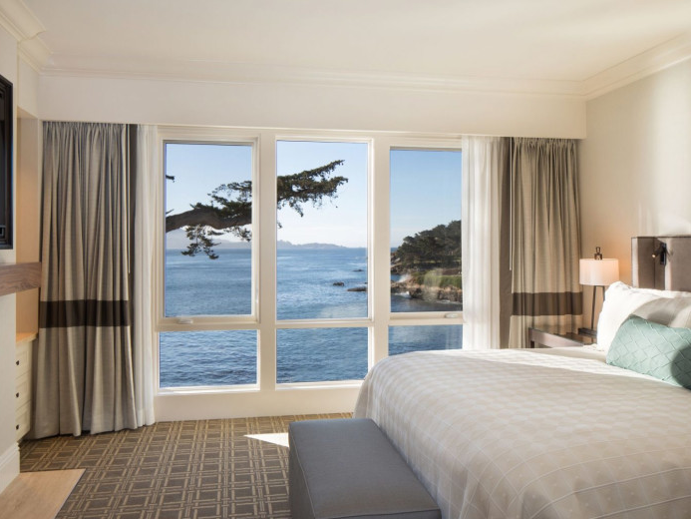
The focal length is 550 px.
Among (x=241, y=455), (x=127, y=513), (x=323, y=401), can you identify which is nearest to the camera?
(x=127, y=513)

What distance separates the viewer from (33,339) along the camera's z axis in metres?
3.78

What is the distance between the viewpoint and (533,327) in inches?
178

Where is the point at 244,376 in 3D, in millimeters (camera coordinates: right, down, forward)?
(-808, 939, 4416)

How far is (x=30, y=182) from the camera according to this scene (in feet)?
12.5

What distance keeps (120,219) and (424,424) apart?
8.98 feet

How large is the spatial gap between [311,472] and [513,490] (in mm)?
786

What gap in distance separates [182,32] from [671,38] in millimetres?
3088

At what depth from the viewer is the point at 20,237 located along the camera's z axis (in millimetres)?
3813

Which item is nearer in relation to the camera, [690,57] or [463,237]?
[690,57]

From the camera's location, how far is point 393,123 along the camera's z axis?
434 cm

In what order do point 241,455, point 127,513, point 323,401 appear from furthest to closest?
point 323,401 > point 241,455 > point 127,513

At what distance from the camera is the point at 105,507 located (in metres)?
2.79

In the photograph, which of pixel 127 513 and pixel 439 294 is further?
pixel 439 294

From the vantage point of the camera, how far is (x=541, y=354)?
3255 millimetres

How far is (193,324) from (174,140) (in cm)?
142

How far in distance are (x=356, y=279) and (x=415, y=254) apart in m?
0.54

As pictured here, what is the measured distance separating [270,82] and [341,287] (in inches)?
67.1

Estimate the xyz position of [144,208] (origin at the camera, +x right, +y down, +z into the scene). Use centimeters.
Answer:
(-146, -37, 398)

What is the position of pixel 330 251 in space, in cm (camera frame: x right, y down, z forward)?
(-12, -7, 454)

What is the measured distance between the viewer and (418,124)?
14.4 ft

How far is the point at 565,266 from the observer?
464 centimetres
